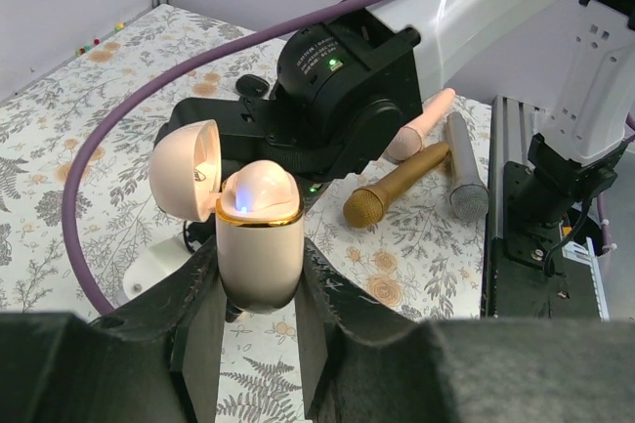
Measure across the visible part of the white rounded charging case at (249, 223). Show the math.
Physical size ≈ 4.8 cm
Edge pixels: (178, 129), (296, 285)
Size in pixels = √((296 − 178)² + (285 − 129)²) = 196 px
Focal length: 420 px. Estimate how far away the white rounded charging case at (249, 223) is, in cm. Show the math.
Distance = focal length × physical size ÷ size in pixels = 420 × 4.8 ÷ 196 = 10.3 cm
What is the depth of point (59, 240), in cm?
46.8
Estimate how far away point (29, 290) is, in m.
0.424
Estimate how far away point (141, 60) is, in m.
0.743
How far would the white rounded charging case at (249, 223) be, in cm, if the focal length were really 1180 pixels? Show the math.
Distance = focal length × physical size ÷ size in pixels = 1180 × 4.8 ÷ 196 = 28.9 cm
